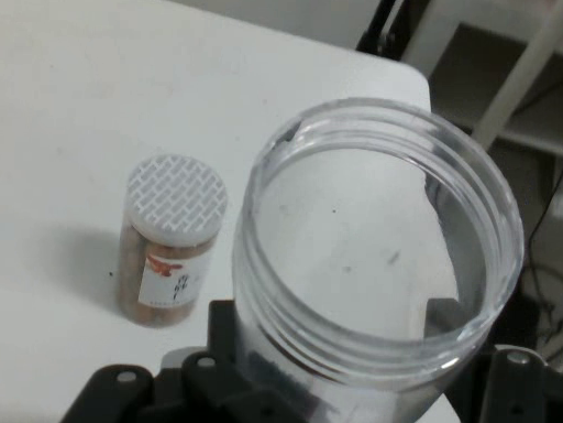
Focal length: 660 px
check: width of the patterned silvery lid at [177, 197] < 0.09 meters?
Yes
If I'm looking through this camera, how far away is the patterned silvery lid at [177, 197]?
0.411 meters
